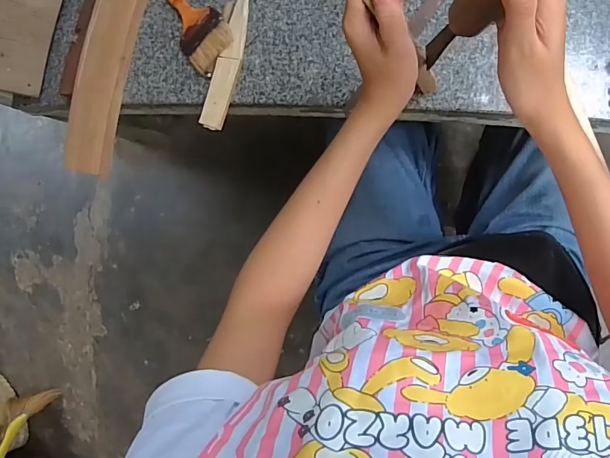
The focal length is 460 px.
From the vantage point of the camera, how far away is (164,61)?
23.38 inches

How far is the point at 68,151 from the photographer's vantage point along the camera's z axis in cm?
58.8

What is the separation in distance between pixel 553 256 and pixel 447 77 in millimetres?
234

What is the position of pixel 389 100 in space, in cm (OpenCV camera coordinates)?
(6.9, -10.6, 36.3)

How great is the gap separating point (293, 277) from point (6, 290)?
159.8 cm

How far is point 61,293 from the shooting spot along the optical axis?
1.390m

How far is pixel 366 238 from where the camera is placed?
1.927 ft

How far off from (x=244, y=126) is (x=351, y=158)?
3.447 ft

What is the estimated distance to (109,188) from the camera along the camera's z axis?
132.6cm

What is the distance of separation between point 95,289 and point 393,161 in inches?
44.06

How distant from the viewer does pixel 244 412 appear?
29.3 cm

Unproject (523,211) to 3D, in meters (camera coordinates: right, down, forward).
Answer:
(0.283, -0.018, 0.546)

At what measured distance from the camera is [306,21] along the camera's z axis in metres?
0.532

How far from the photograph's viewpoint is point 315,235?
1.359ft

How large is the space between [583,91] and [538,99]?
27.8cm

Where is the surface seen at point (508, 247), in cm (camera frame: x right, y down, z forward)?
(20.2, 2.2, 42.6)

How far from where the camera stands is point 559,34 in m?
0.219
